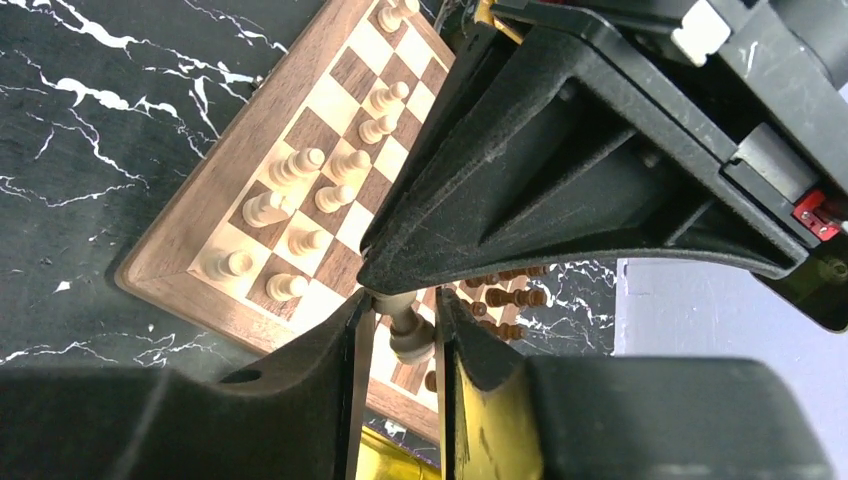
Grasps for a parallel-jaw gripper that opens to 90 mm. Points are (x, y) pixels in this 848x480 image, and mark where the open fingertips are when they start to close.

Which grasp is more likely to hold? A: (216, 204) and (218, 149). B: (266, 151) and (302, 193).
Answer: B

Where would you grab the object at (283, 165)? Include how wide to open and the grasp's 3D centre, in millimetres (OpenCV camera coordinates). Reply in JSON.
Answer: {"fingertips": [[288, 195], [290, 147]], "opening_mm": 29, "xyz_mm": [-78, -42, 249]}

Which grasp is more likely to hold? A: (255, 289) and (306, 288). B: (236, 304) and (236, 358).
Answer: A

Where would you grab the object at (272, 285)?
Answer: [[267, 315], [297, 259]]

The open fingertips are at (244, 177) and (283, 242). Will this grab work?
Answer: Yes

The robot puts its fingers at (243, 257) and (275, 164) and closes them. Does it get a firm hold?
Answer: No

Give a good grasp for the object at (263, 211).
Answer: [[236, 240], [273, 185]]

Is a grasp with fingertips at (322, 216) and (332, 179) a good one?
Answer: Yes

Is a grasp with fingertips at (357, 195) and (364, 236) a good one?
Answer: No

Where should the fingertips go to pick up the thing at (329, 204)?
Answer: [[323, 178], [334, 221]]

